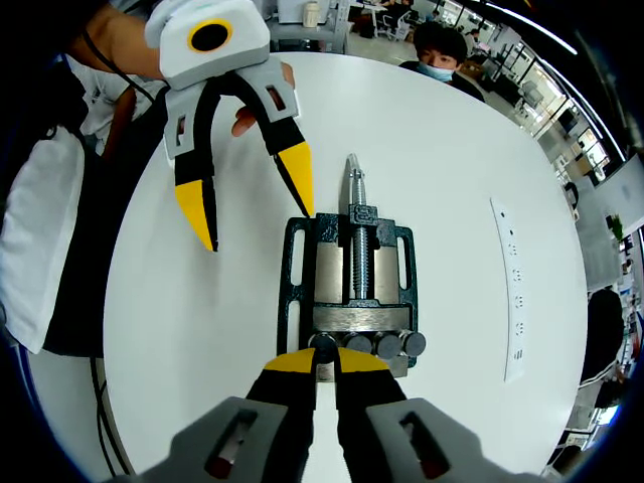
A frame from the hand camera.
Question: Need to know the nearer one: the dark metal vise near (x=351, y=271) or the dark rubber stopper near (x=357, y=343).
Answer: It looks like the dark rubber stopper is nearer.

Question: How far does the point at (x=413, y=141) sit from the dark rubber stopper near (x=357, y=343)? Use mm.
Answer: Close to 305 millimetres.

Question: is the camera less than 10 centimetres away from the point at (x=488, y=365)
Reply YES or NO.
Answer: NO

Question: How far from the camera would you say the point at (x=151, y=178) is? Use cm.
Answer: Somewhere near 22.5 centimetres.

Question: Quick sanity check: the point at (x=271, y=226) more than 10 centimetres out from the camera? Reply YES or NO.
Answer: YES

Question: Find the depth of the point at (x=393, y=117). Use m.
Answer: Close to 0.304 metres.

